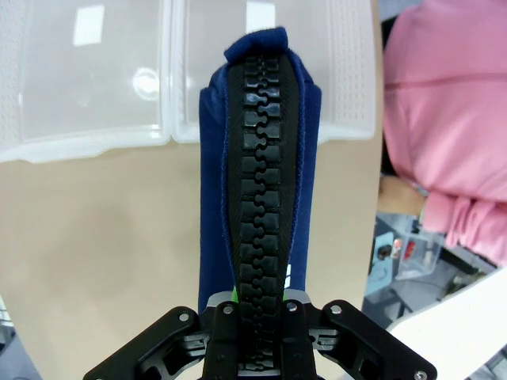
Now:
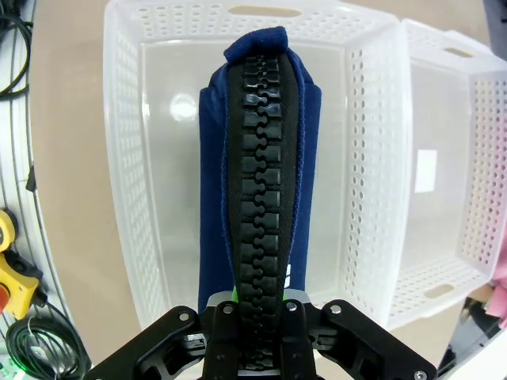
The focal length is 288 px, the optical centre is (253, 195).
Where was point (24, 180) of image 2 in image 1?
out of view
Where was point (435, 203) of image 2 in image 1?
hidden
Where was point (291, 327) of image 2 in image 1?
on the gripper
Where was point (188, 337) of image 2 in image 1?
on the gripper
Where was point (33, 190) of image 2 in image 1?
out of view
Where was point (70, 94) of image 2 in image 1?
out of view
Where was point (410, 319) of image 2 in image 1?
hidden
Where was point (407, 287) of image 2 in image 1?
hidden
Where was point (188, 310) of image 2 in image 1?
on the gripper
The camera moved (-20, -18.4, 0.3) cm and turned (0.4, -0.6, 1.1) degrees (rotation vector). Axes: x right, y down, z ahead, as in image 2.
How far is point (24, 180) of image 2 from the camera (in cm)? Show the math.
Same point in image 1: out of view, so can't triangulate
Estimated depth ≈ 32.0 cm
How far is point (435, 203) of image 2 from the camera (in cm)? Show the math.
Same point in image 1: hidden, so can't triangulate
Estimated depth ≈ 31.9 cm
